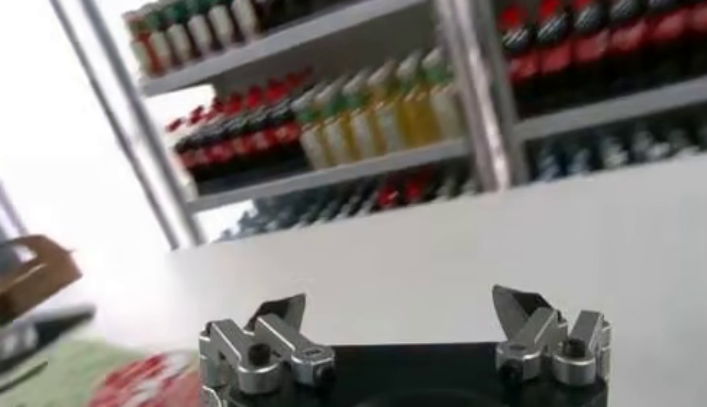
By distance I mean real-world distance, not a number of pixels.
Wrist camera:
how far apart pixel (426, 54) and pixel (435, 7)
Approximately 23.4cm
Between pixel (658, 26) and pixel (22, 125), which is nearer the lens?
Pixel (658, 26)
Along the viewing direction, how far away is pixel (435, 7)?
Approximately 93.5cm
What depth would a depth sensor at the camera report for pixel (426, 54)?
Approximately 116.7cm
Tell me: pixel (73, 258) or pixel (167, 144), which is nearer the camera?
Pixel (167, 144)
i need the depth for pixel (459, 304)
Approximately 40.2cm
